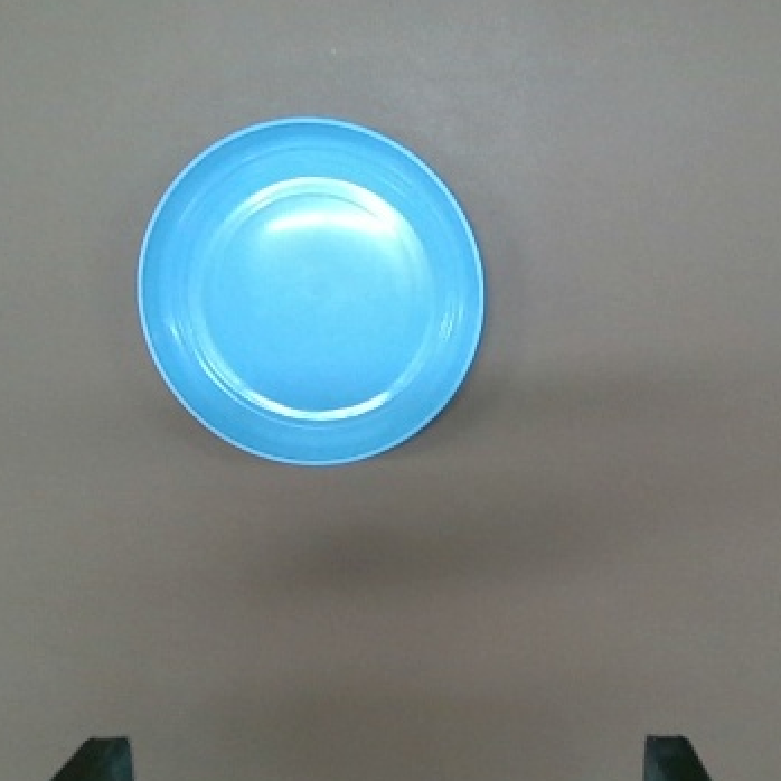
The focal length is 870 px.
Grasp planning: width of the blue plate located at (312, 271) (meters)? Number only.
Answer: 0.196
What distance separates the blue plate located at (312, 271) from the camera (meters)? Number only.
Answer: 0.514
